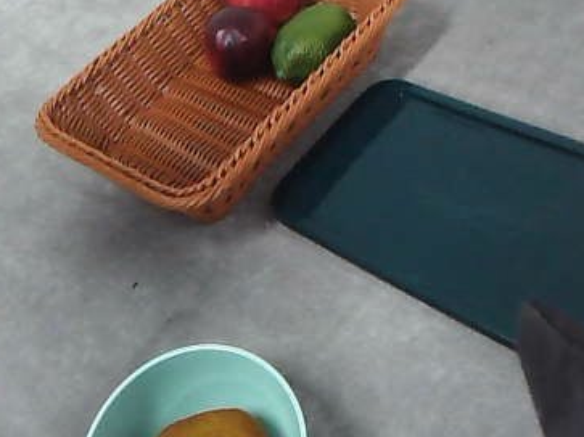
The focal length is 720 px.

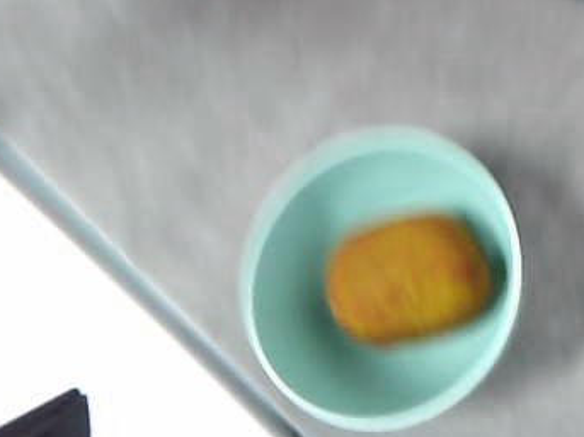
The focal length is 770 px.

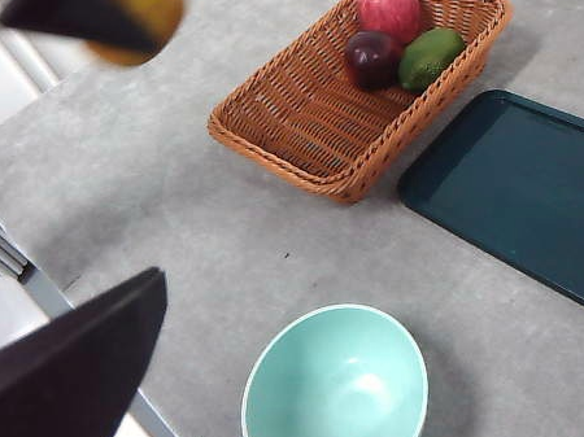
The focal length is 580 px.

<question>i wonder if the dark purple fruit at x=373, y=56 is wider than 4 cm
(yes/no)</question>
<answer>yes</answer>
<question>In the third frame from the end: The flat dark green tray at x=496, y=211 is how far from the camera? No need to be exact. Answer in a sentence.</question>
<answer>From the lens, the flat dark green tray at x=496, y=211 is about 49 cm away.</answer>
